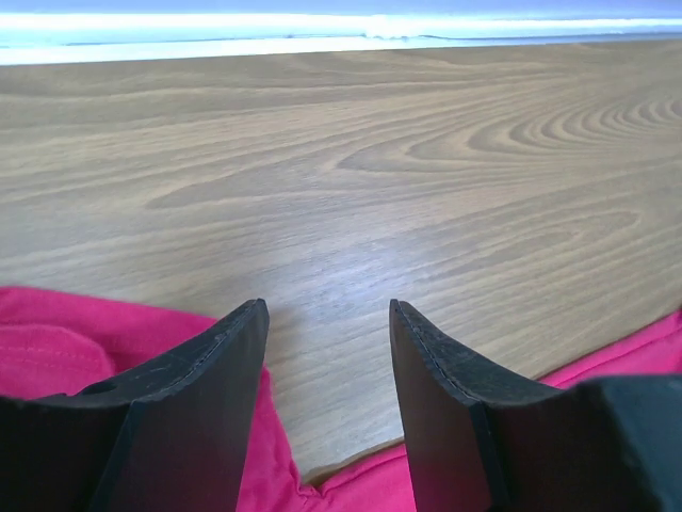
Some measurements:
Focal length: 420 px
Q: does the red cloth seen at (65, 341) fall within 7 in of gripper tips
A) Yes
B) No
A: A) Yes
